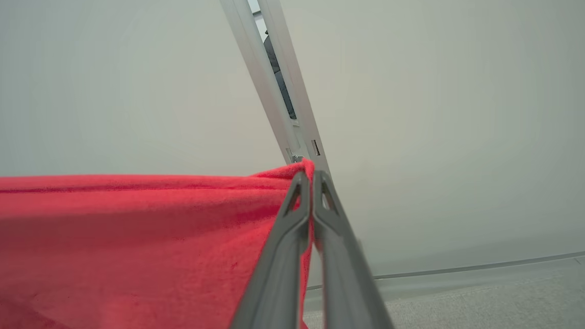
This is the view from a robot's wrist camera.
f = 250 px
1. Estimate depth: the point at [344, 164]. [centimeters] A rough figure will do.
It's roughly 49 centimeters from the lens.
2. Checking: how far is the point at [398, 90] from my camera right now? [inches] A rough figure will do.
It's about 17 inches away.
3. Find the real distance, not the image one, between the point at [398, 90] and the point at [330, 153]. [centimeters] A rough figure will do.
About 16 centimeters, straight-line.
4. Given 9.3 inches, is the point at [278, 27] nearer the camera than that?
No.
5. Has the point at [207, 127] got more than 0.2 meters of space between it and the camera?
Yes.
